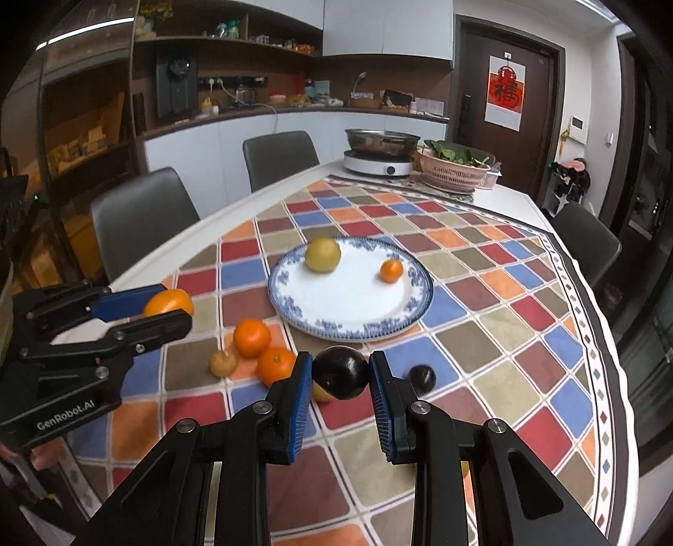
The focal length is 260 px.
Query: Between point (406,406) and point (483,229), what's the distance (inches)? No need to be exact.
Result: 22 inches
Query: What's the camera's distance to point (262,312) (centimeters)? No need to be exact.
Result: 31 centimeters
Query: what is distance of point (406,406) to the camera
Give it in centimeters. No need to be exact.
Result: 8 centimeters
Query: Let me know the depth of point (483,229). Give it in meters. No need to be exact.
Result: 0.52 meters
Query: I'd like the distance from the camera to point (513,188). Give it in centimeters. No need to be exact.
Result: 185 centimeters
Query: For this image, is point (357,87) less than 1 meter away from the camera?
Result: No
